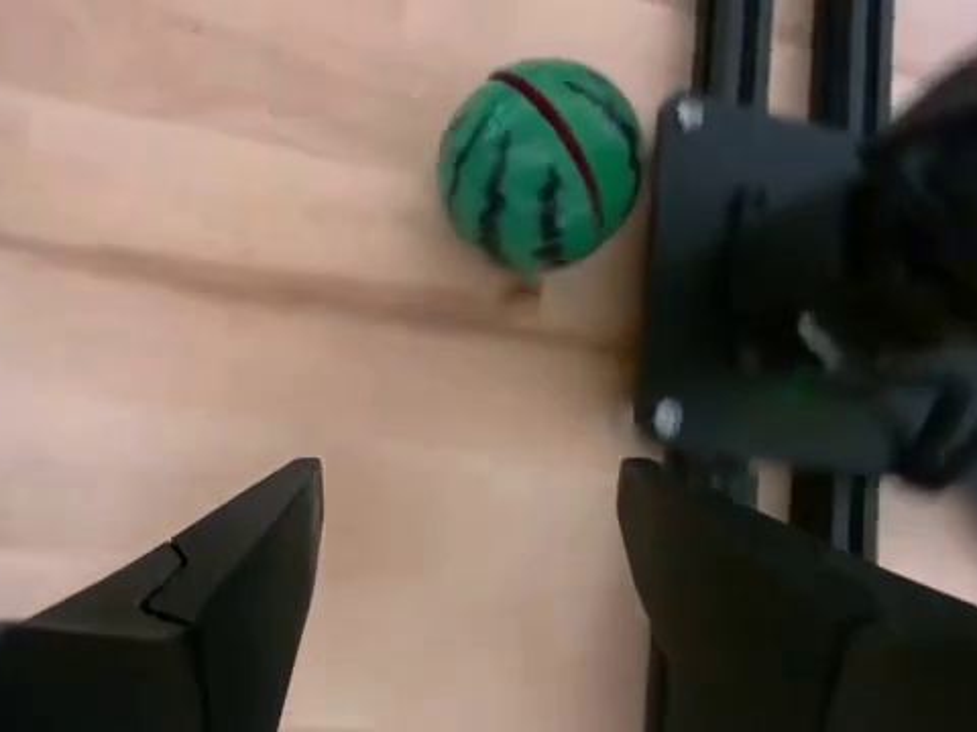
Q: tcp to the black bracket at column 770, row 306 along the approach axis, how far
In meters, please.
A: 0.106 meters
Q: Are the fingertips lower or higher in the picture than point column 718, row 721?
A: Higher
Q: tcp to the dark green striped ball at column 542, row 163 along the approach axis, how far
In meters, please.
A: 0.103 meters
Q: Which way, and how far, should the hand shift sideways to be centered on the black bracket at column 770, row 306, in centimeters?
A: Right: 10.0 centimeters
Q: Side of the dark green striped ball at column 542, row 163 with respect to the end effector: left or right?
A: Right
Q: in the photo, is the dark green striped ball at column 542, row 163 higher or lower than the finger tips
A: Higher
